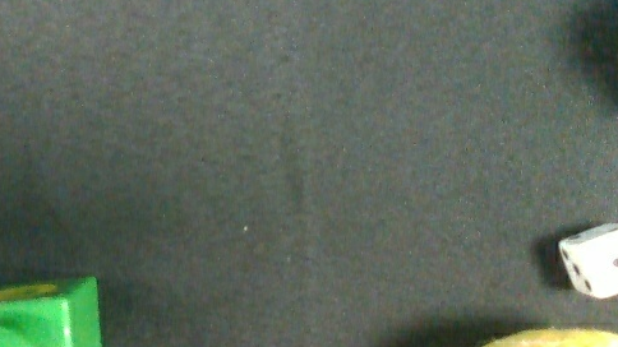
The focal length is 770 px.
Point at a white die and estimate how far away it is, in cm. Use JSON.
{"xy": [603, 258], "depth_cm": 21.3}
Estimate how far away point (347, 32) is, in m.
0.229
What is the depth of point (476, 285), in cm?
22.9
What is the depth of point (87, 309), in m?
0.214
